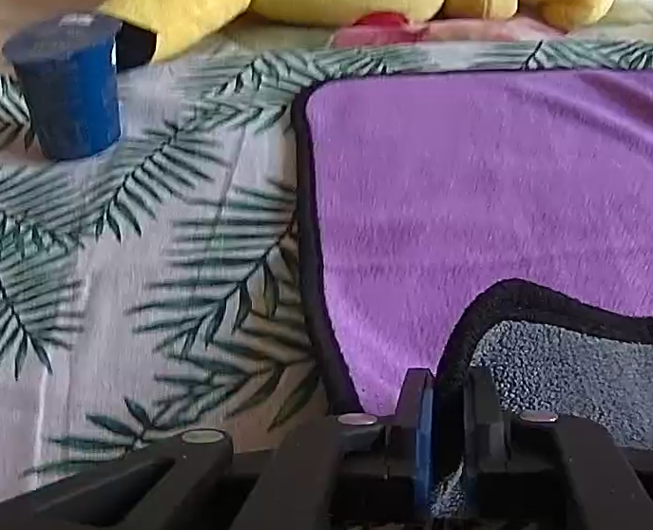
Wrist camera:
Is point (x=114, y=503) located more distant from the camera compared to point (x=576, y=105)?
No
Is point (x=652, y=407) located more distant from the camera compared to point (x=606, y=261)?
No
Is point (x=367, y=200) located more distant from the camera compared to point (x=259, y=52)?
No
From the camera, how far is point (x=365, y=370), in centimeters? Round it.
24 cm
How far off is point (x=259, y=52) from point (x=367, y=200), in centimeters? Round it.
20 cm
